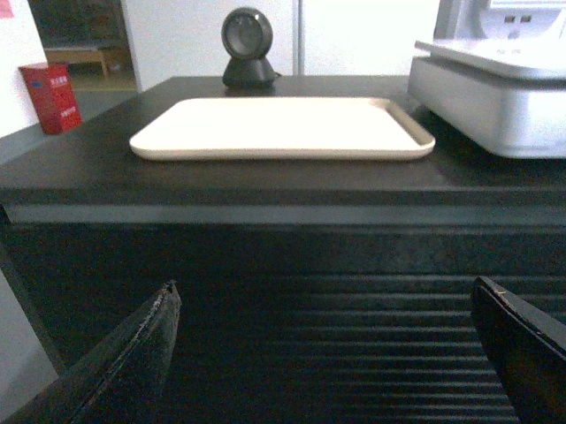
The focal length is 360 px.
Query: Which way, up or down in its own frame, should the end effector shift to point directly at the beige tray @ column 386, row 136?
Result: down
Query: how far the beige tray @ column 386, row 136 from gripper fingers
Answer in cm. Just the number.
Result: 33.8
